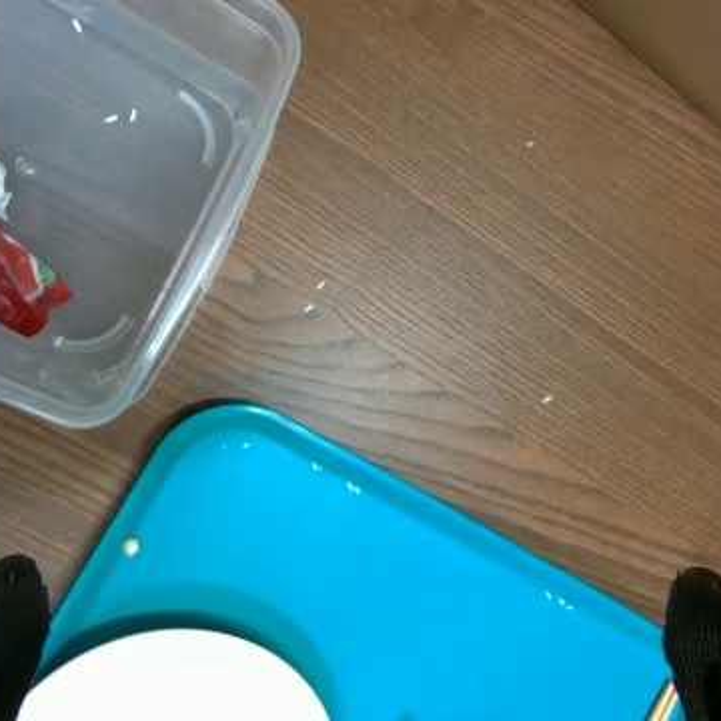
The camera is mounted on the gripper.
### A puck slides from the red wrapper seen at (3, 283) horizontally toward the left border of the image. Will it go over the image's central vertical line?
no

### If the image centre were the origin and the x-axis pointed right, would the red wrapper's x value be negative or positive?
negative

